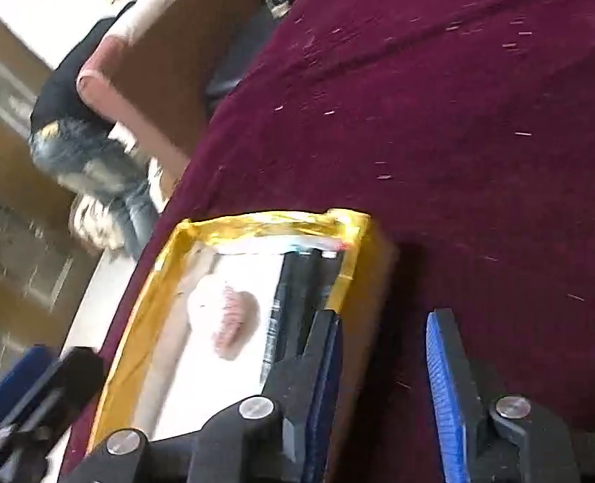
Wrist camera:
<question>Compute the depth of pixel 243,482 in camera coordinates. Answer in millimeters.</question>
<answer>Approximately 65 mm.</answer>
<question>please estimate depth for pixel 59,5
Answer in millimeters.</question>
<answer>I'd say 2296 mm.</answer>
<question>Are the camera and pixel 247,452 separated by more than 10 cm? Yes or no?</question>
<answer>No.</answer>
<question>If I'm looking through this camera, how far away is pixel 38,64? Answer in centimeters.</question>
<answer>About 268.5 cm.</answer>
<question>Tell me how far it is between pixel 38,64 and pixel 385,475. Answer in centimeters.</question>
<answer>Estimated: 345.5 cm.</answer>
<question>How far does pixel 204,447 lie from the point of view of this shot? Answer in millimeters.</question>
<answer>Its depth is about 72 mm.</answer>
